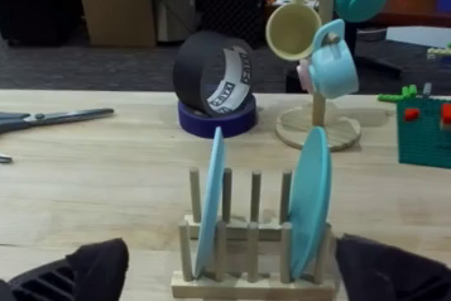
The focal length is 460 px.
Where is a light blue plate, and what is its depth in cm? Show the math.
Location: (211, 202)
Edge pixels: (201, 272), (221, 131)
Span in pixels = √((221 - 201)² + (272 - 131)²) = 142 px
Real span ≈ 10.0 cm
Distance from the camera = focal length × real span / span in pixels = 460 × 10.0 / 142 = 32.4 cm
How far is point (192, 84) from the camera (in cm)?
51.5
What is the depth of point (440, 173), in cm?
48.7
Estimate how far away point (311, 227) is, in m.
0.302
